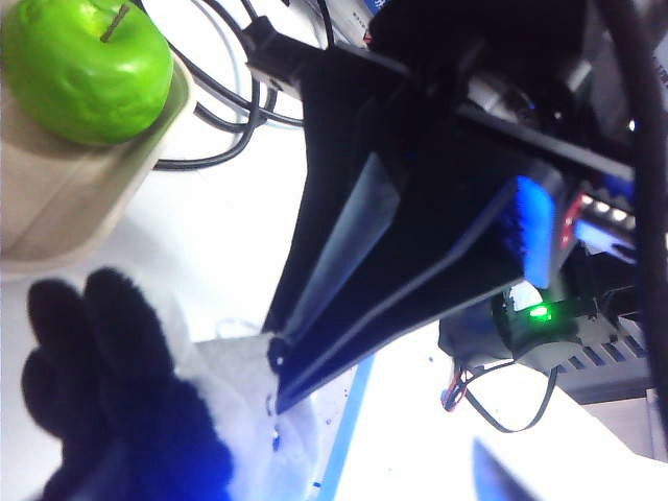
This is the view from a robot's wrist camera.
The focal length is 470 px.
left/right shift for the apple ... 11.4 centimeters left
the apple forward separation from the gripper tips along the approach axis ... 17.6 centimeters
